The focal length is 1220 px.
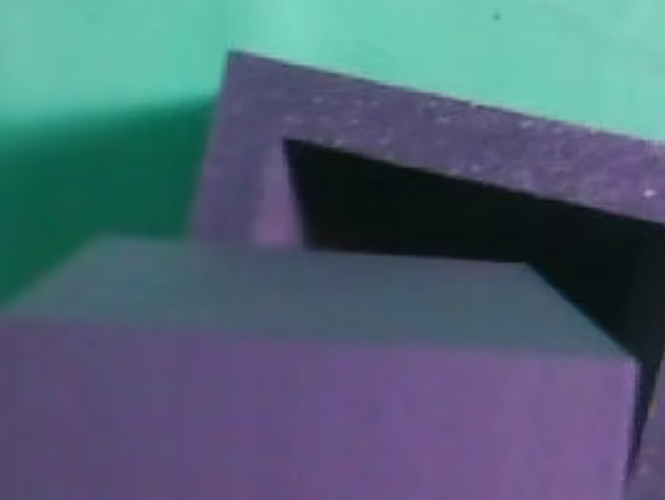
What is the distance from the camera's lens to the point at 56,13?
0.898ft

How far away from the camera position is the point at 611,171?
0.179 metres

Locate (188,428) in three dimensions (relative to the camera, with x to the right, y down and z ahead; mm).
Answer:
(-12, 15, 104)

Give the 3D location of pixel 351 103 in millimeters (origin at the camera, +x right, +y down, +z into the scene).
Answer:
(3, -21, 179)

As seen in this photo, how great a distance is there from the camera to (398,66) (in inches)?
10.38

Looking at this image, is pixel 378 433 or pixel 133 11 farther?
pixel 133 11

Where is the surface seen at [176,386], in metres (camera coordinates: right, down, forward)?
(-0.013, 0.012, 0.103)

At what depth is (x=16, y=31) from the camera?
0.275m

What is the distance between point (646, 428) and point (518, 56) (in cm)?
10.4

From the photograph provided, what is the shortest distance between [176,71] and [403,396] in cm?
17.8

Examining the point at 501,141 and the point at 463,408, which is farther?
the point at 501,141

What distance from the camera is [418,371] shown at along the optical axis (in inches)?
4.12

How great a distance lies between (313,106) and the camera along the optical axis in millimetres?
180

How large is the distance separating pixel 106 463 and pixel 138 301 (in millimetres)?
19

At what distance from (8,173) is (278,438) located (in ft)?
0.620

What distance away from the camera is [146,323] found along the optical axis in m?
0.104

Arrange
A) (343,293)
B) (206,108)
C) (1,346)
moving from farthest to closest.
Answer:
1. (206,108)
2. (343,293)
3. (1,346)

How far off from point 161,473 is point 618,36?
7.15 inches

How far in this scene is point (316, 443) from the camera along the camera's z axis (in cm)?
10.5

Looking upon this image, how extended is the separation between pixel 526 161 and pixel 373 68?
0.090 m

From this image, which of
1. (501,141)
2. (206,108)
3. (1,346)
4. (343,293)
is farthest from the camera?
(206,108)

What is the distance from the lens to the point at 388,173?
0.189 m

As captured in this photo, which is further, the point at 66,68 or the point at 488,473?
the point at 66,68
